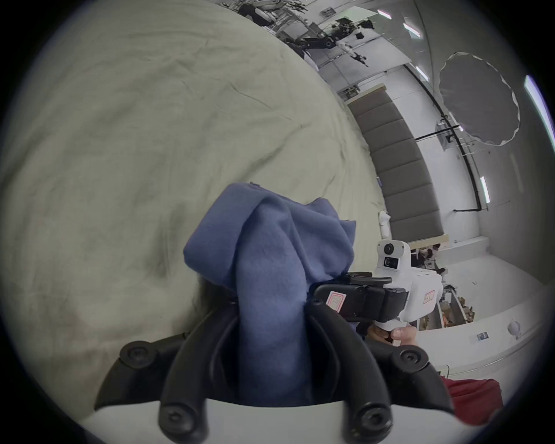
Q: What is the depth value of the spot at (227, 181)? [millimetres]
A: About 130 millimetres
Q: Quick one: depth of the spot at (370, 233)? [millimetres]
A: About 436 millimetres
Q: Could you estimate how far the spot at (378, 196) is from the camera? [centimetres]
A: About 73.6 centimetres
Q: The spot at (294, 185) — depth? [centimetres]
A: About 19.9 centimetres
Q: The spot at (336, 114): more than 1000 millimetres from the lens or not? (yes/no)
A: No
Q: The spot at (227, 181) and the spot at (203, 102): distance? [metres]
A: About 0.092 metres
